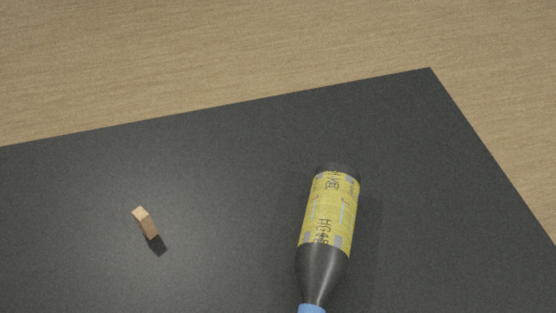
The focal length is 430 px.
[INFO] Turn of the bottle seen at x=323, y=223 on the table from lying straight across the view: 76°
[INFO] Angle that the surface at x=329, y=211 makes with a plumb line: 87°
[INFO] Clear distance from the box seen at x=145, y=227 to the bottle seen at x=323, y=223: 19 centimeters
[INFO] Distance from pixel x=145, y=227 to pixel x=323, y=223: 22 centimeters
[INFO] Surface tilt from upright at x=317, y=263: 64°
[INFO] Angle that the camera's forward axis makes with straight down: 37°
